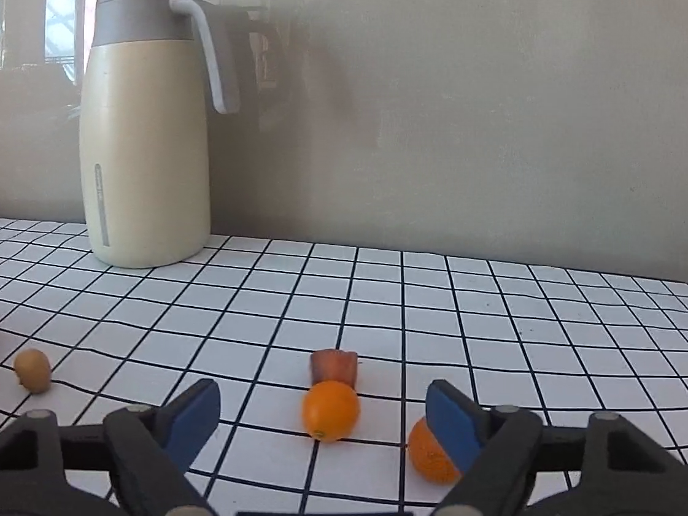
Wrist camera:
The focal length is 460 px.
grip width for the orange at pixel column 331, row 406:
31 millimetres.
nearer of the cream thermos jug at pixel column 143, row 93 and the orange at pixel column 331, row 406:
The orange.
3D distance between the cream thermos jug at pixel column 143, row 93 and the orange at pixel column 331, row 406:
312 millimetres.
